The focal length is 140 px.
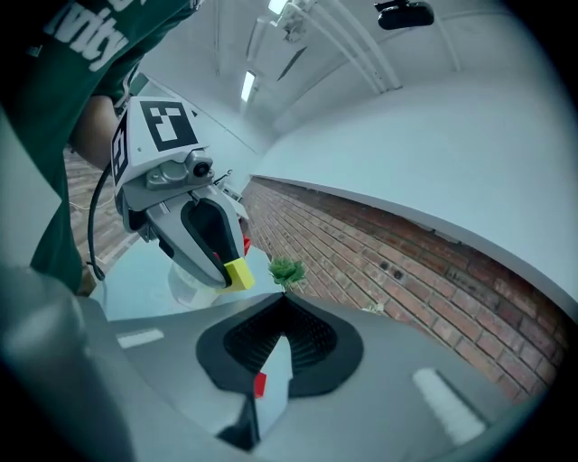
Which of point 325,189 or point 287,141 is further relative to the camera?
point 287,141

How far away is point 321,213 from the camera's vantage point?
1001mm

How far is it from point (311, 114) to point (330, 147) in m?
2.027

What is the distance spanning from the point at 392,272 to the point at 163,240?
691 mm

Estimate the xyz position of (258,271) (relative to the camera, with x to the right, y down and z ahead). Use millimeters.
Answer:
(-165, 257, 764)

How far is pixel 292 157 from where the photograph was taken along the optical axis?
177.6 centimetres

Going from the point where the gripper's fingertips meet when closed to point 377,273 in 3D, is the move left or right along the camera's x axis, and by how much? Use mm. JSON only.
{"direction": "right", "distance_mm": 406}

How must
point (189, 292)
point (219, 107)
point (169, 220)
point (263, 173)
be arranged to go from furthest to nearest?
point (219, 107) > point (263, 173) > point (189, 292) > point (169, 220)

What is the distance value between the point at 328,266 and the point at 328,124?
5.779ft

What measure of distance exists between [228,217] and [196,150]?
0.084m

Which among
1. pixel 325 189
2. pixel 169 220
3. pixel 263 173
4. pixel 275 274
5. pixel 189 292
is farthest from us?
pixel 263 173

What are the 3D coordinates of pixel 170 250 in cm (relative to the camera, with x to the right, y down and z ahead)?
(-10.5, 2.1, 10.0)

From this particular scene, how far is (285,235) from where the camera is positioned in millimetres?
1199

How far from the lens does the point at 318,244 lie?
0.869 metres

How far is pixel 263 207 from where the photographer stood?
197.2cm

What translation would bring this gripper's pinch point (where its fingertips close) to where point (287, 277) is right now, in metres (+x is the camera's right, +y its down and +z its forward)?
(0.009, 0.125, 0.357)

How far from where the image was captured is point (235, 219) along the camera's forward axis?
0.556 feet

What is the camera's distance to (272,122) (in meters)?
3.449

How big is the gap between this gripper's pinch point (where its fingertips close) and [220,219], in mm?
108

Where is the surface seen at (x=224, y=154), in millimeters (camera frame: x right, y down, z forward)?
(-1788, -2072, 3440)

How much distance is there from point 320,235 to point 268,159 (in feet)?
8.921

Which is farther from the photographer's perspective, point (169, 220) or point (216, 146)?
point (216, 146)

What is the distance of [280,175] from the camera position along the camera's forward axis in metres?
1.723

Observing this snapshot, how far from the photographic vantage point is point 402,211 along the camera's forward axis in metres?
0.482

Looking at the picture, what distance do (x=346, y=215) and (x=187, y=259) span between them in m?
0.850

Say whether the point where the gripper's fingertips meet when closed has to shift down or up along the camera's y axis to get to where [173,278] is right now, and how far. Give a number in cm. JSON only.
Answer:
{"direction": "down", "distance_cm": 8.9}
